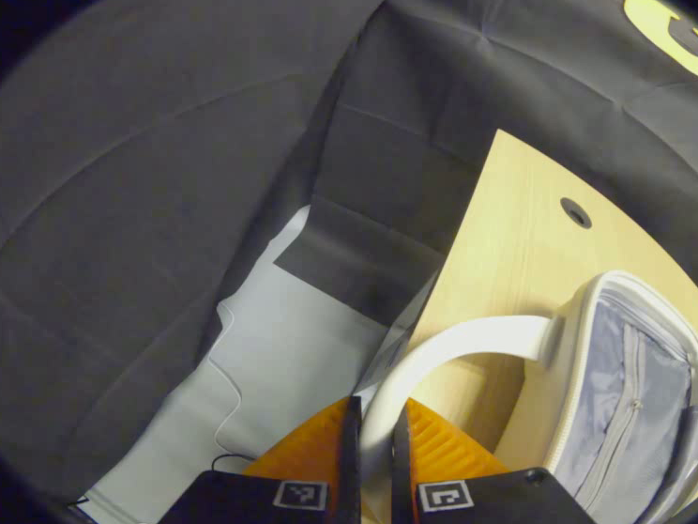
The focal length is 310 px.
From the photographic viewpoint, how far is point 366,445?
0.092m

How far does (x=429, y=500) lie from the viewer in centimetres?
4.8

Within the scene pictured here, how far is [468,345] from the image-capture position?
4.89 inches

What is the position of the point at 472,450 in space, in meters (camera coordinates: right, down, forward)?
(0.039, 0.070, 0.074)

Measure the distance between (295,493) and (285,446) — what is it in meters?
0.031

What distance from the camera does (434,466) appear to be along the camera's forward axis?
0.069m

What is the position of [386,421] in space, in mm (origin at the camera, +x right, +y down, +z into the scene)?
(13, 68, 99)

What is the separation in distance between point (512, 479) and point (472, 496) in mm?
13

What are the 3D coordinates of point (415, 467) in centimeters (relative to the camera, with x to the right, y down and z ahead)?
(1.8, 7.1, 7.0)

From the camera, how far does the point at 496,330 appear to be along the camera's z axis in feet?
0.421

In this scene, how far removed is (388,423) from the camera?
98mm

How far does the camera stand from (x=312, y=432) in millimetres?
92

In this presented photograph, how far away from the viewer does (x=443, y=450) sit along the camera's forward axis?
7.7cm

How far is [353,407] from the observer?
111mm
